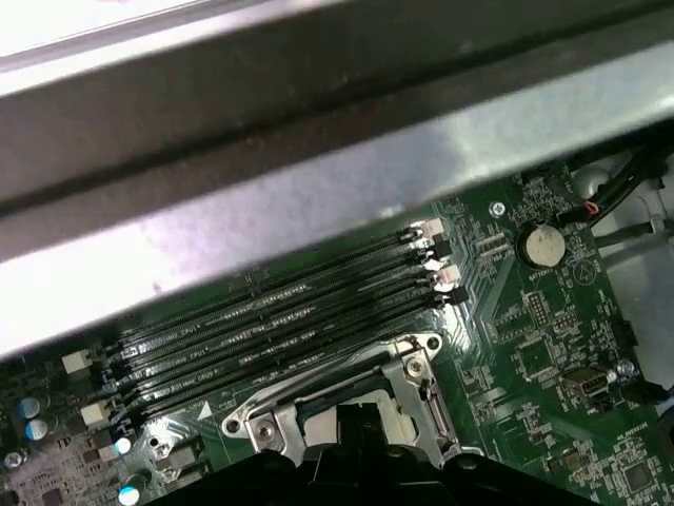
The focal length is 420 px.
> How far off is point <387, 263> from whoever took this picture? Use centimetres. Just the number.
18.6
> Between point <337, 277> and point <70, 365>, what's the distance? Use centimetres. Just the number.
10.8
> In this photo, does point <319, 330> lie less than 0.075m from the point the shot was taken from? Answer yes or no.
No
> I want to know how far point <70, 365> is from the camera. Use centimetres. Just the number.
15.2
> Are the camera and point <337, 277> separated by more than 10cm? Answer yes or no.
Yes
